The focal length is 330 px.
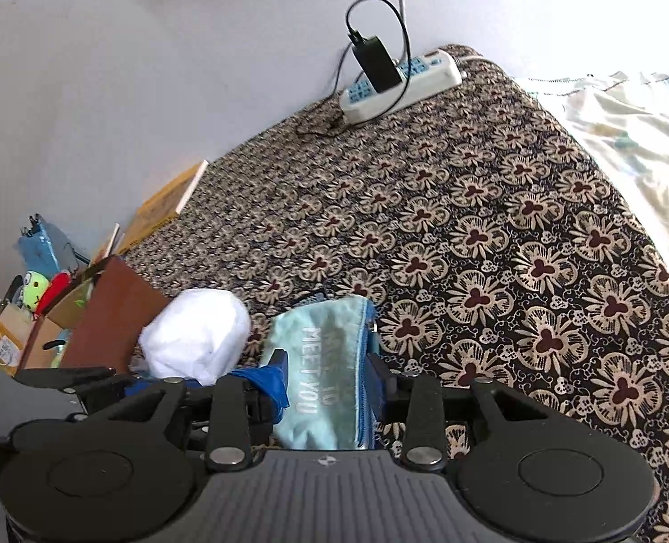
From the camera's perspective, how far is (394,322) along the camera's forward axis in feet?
0.717

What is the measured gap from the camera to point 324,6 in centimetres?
44.7

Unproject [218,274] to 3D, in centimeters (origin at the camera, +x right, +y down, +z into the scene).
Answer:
(-13.4, 0.4, 37.1)

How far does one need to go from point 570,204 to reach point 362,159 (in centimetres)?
23.6

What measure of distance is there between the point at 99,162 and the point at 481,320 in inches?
35.82

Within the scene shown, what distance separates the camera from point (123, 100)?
0.561m

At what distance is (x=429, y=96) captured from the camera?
380 millimetres

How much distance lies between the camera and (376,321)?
22.6cm

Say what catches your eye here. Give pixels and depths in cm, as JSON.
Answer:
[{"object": "mint-green pouch", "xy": [324, 370], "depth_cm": 20.4}, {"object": "cardboard box", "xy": [104, 316], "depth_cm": 26.0}, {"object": "patterned bedspread", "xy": [487, 236], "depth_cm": 21.9}]

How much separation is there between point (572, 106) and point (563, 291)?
0.454 metres

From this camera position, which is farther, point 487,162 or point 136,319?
point 136,319

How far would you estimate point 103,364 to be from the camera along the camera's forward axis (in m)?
0.244

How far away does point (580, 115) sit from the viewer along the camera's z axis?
0.382m

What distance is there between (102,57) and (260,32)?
1.178 ft

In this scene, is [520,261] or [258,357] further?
[258,357]

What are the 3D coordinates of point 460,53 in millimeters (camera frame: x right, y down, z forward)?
(207, -357, 433)

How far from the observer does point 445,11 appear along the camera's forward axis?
43.5 cm

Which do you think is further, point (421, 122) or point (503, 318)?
point (421, 122)
